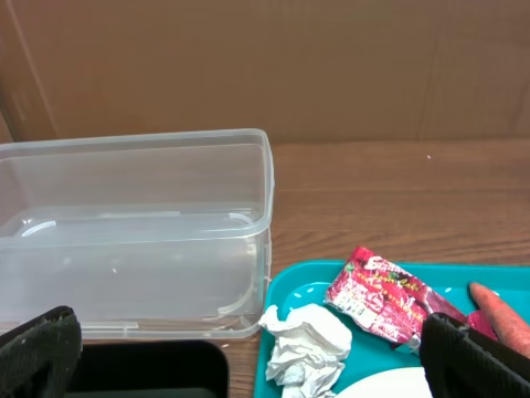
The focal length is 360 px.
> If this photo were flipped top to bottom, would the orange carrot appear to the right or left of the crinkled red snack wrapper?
right
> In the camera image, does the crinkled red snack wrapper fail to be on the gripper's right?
no
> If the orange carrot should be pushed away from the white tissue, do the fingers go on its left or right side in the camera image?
left
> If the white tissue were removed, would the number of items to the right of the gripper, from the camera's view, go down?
yes
